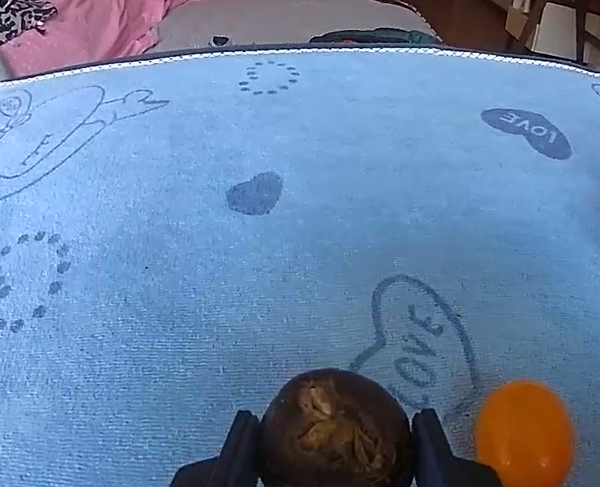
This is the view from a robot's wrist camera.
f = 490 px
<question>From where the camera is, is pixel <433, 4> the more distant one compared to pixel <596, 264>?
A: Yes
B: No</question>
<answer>A</answer>
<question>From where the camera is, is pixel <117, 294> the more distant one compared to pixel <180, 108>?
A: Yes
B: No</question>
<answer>B</answer>
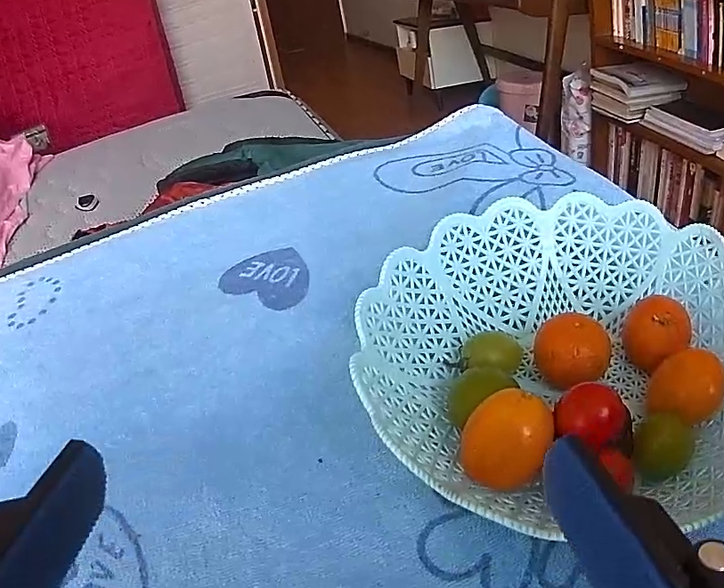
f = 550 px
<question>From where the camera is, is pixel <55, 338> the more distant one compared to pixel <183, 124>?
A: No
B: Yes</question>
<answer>A</answer>
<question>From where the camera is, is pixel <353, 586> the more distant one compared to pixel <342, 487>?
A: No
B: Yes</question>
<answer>A</answer>
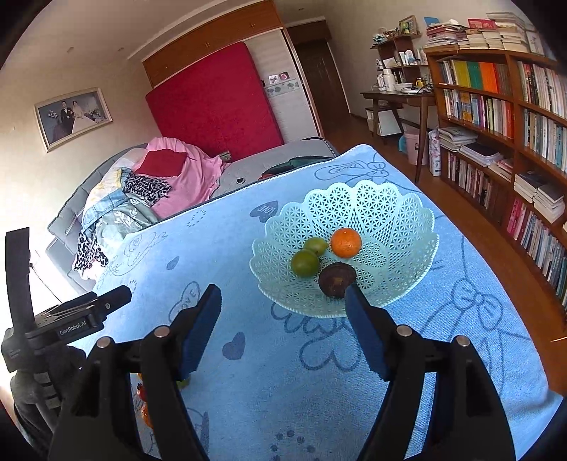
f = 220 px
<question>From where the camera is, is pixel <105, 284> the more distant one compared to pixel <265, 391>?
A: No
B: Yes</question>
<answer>B</answer>
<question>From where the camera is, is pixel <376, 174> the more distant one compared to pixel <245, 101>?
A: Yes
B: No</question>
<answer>B</answer>
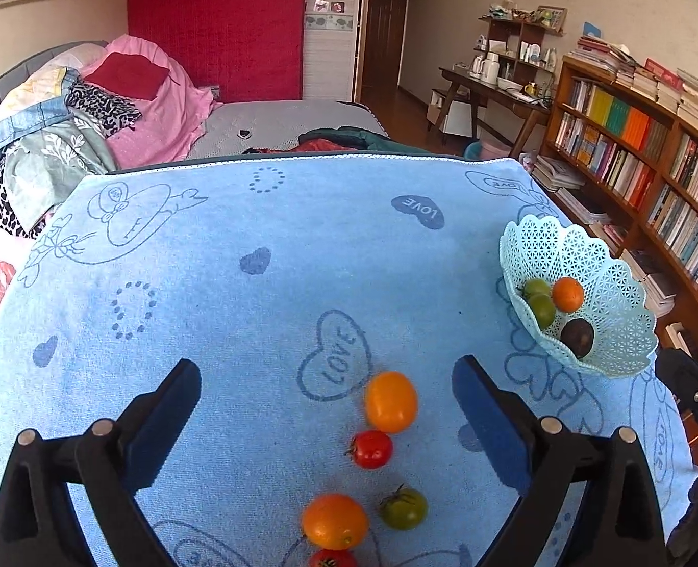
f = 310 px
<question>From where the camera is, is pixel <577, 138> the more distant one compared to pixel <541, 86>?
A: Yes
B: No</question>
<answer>B</answer>
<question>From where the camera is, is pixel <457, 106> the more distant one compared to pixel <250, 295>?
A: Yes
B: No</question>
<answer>A</answer>
